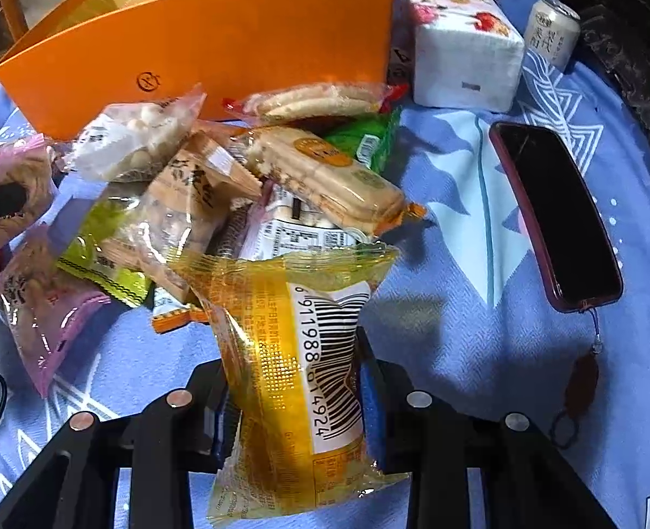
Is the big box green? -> No, it's orange.
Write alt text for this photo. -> A black gripper holds a yellow packet over a blue cloth scattered with wrapped snacks.
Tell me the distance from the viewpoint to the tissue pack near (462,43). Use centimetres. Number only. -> 18.8
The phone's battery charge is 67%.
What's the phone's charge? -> The phone's battery is at 67%.
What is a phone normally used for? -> Calls, messages and apps.
